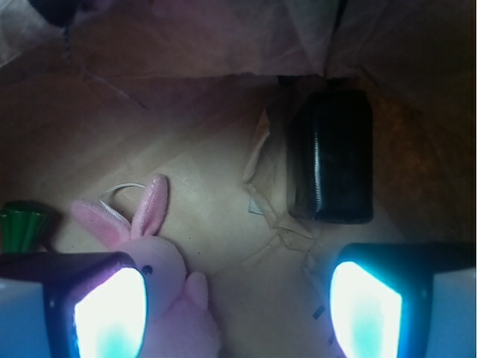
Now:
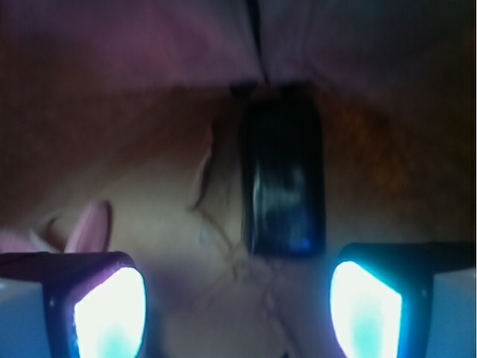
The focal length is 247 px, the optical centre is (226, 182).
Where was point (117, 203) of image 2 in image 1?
[174, 178]
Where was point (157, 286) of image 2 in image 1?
[212, 249]
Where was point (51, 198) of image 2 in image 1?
[114, 173]
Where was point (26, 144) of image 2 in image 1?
[94, 123]
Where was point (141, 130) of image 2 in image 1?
[196, 111]
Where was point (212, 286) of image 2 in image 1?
[260, 250]
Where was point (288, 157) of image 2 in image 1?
[345, 141]
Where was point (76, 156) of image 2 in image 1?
[137, 135]
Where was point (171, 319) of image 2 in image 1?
[224, 278]
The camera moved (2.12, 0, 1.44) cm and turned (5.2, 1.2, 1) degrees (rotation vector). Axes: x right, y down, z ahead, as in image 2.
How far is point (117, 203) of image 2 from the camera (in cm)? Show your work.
In image 1: (174, 178)
Lens distortion: small
With the camera's turn undone = (174, 178) rotated by (-5.2, -1.2, -1) degrees = (169, 201)
Parallax in x = 169 − 117 = 52 px
Pixels from centre = 169 − 226 = -57 px
Depth = (focal length × move right − pixels from centre × move ahead) / parallax = (247 × 2.12 − (-57) × 1.44) / 52 = (523.64 − (-82.08)) / 52 = 605.72 / 52 = 11.6 cm
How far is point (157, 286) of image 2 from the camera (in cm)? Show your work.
In image 1: (212, 249)
Lens distortion: small
With the camera's turn undone = (212, 249) rotated by (-5.2, -1.2, -1) degrees = (208, 274)
Parallax in x = 208 − 157 = 51 px
Pixels from centre = 208 − 226 = -18 px
Depth = (focal length × move right − pixels from centre × move ahead) / parallax = (247 × 2.12 − (-18) × 1.44) / 51 = (523.64 − (-25.92)) / 51 = 549.56 / 51 = 10.8 cm
